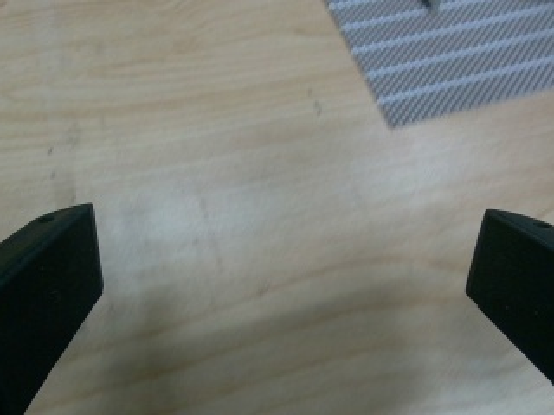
What's the difference between how far the striped mat seen at (480,59) is and how far the spot at pixel (378,389) is from the camera? Answer: Roughly 4.6cm.
What's the difference between how far the spot at pixel (125,99) is and how far the spot at pixel (366,306) is from the camera? Answer: Roughly 2.1cm.
How far does the spot at pixel (23,146) lie from the point of view of this shot? Answer: 13.0cm or so.
Could you tell me how far apart the spot at pixel (366,306) and the spot at pixel (186,151) really are? Answer: The distance is about 8.0cm.
